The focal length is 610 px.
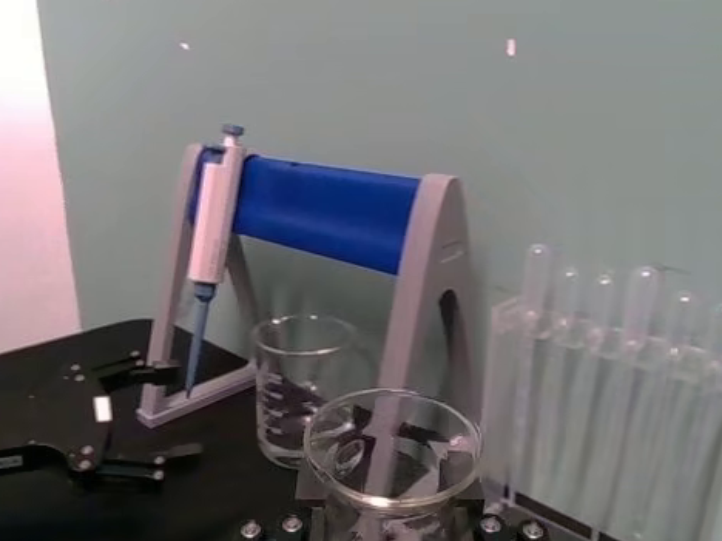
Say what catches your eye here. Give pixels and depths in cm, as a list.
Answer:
- pipette [212,224]: 51.9 cm

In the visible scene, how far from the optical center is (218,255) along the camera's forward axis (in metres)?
0.522

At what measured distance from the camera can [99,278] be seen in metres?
0.984

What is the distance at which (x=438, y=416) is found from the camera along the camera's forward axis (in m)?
0.164

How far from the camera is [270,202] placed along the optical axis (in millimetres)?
506

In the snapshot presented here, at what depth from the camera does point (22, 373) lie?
2.266ft

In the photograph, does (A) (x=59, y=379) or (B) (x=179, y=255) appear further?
(B) (x=179, y=255)

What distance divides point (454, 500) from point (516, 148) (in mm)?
358

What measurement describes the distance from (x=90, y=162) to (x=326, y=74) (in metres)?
0.515

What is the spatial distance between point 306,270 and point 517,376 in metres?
0.280

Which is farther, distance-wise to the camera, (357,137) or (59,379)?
(357,137)

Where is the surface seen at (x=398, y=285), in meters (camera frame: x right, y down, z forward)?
(0.025, 0.011, 0.411)

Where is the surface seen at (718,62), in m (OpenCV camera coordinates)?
(0.210, -0.123, 0.358)

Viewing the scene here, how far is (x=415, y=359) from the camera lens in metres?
0.414

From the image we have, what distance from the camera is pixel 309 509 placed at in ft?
0.463

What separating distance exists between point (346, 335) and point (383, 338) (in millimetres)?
48

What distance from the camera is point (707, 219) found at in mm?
378

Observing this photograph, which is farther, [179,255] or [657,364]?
[179,255]
